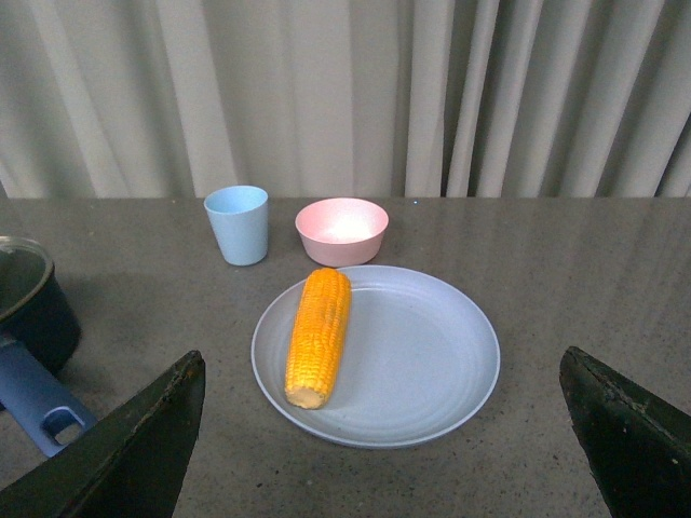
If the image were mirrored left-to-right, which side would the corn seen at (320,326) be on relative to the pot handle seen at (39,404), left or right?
left
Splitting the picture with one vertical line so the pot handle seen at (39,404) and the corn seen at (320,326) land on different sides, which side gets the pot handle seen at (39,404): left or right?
left
